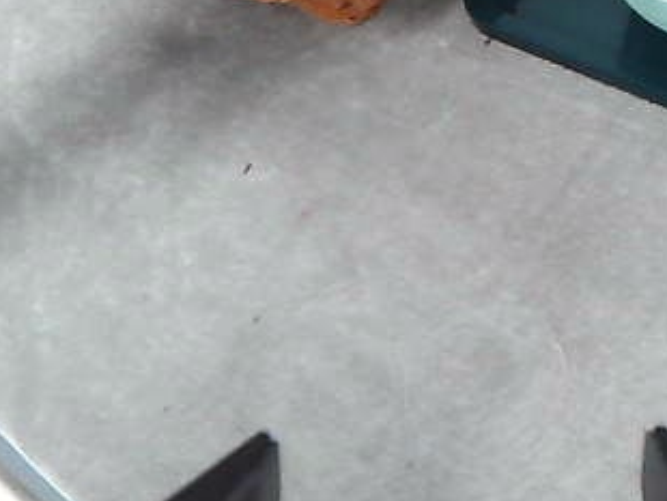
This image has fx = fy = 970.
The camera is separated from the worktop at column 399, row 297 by 37.9 centimeters.
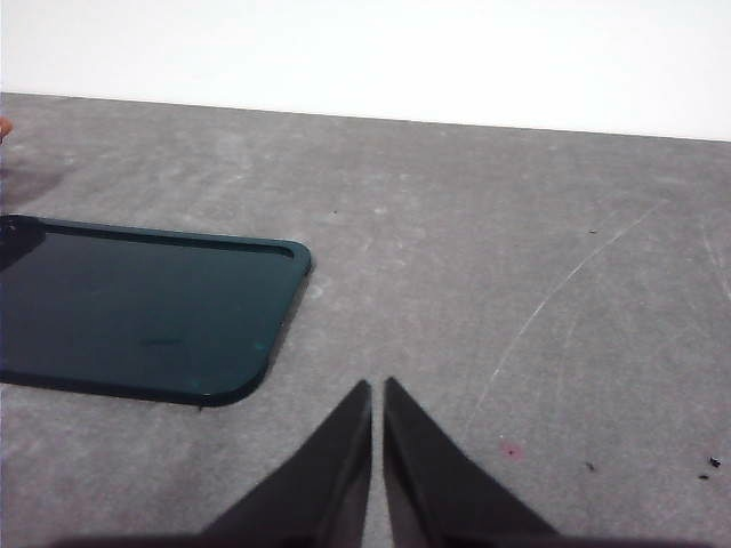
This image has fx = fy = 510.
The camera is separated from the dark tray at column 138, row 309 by 32.9 centimeters.
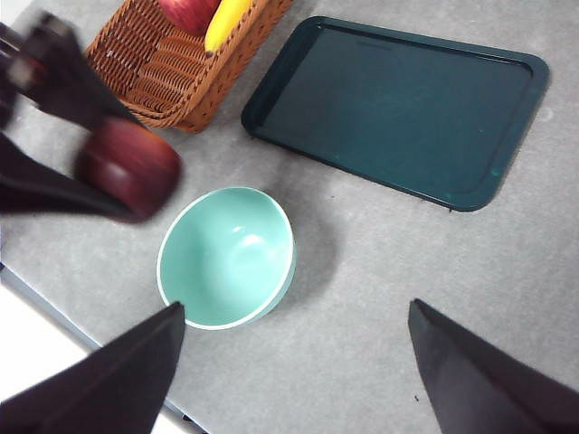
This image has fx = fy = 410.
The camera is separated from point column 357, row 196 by 37.4 centimeters.
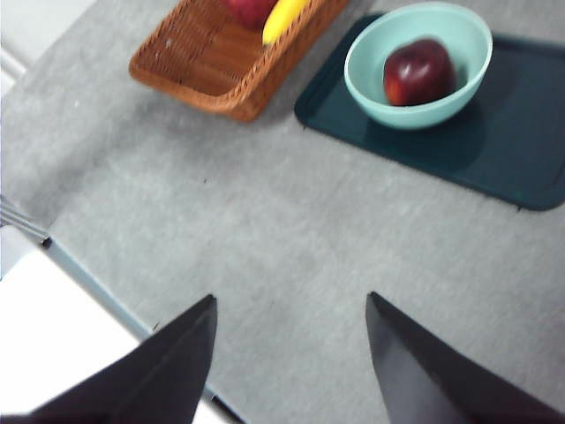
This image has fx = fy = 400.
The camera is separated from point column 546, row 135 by 32.7 centimeters.
